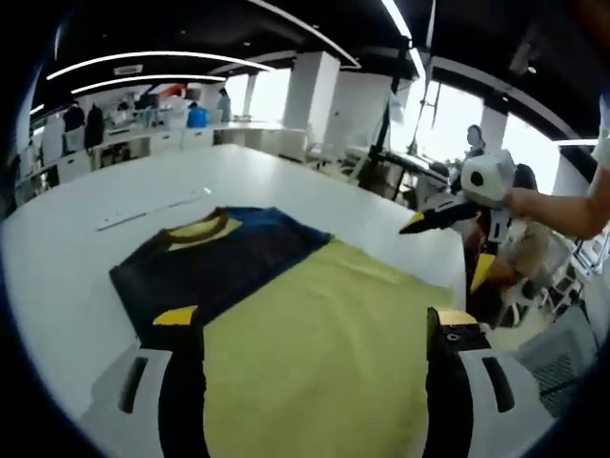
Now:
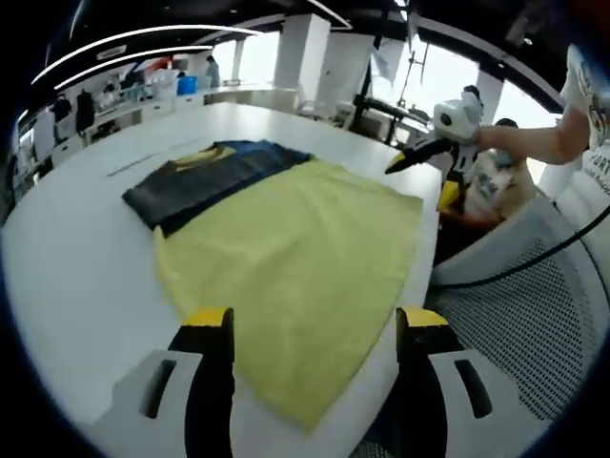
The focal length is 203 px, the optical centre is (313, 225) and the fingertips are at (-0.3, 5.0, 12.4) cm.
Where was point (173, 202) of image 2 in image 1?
[167, 302]
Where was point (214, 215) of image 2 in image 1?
[218, 334]
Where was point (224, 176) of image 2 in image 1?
[228, 269]
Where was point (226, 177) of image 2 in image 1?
[231, 273]
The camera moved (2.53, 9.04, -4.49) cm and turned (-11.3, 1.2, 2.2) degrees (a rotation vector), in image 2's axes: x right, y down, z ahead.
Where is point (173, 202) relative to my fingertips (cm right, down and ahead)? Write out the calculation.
Match in image 1: (167, 302)
Lens distortion: too large to triangulate
Depth by eye ≈ 22.3 cm
Right of the camera ≈ -18.7 cm
Down from the camera ≈ -3.0 cm
From the fingertips = (right, down, depth) - fingertips = (-18.7, -3.0, 22.3) - (-0.3, 5.0, 12.4) = (-18.4, -8.0, 9.9) cm
Would closing now pinch that exact spot? no
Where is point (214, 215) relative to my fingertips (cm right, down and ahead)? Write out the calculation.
Match in image 1: (218, 334)
Lens distortion: too large to triangulate
Depth by eye ≈ 22.6 cm
Right of the camera ≈ -12.0 cm
Down from the camera ≈ -1.3 cm
From the fingertips = (right, down, depth) - fingertips = (-12.0, -1.3, 22.6) - (-0.3, 5.0, 12.4) = (-11.7, -6.3, 10.2) cm
Would closing now pinch that exact spot? no
